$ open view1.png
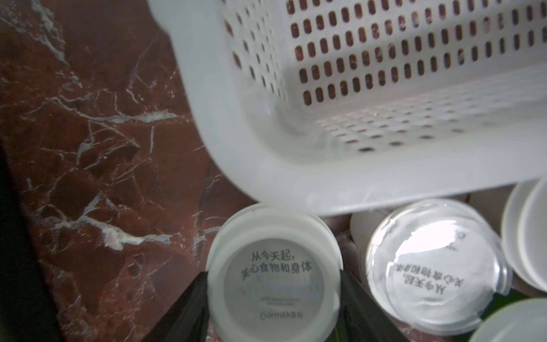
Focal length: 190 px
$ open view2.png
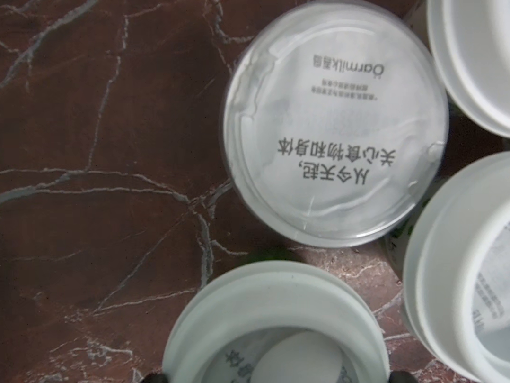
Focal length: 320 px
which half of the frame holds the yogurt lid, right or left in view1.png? right
